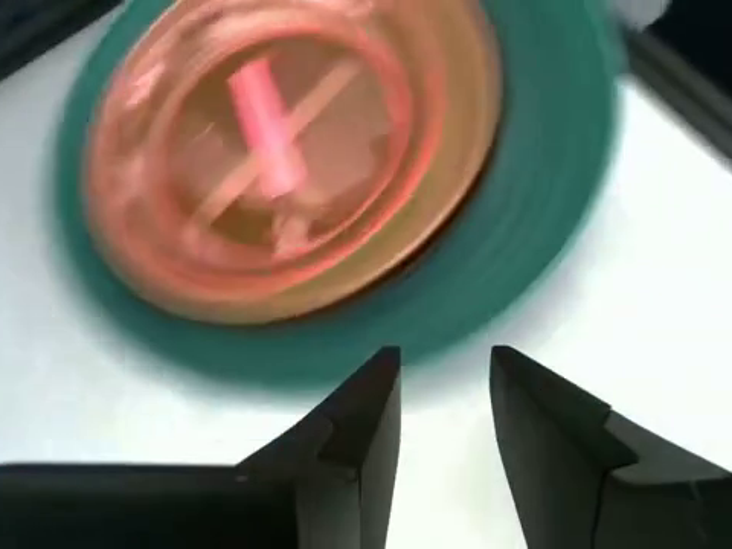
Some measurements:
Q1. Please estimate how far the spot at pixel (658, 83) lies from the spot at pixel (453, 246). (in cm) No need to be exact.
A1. In the real scene, the spot at pixel (658, 83) and the spot at pixel (453, 246) are separated by 13 centimeters, point to point.

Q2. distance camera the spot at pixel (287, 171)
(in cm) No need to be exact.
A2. The distance between the lens and the spot at pixel (287, 171) is 20 centimeters.

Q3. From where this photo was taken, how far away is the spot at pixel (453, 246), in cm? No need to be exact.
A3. The spot at pixel (453, 246) lies at roughly 19 centimeters from the camera.

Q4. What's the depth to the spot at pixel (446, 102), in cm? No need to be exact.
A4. The depth at the spot at pixel (446, 102) is 19 centimeters.

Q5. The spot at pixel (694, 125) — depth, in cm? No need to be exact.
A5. From the viewpoint of this photo, the spot at pixel (694, 125) is 20 centimeters away.

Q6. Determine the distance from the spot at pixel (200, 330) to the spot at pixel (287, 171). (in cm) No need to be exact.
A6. Between the spot at pixel (200, 330) and the spot at pixel (287, 171), the distance is 7 centimeters.

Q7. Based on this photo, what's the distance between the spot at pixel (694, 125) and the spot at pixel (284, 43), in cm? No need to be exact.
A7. The spot at pixel (694, 125) and the spot at pixel (284, 43) sit about 18 centimeters from each other.

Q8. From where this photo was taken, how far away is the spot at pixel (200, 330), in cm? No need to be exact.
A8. From the viewpoint of this photo, the spot at pixel (200, 330) is 21 centimeters away.

